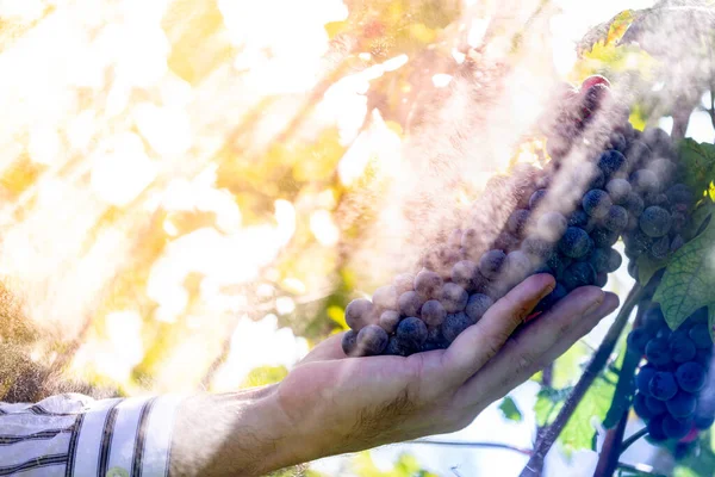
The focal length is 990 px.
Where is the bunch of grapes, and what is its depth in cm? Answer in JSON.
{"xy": [538, 229], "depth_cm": 52.9}
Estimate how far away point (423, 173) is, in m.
0.689
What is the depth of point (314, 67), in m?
0.714
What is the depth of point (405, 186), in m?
0.700
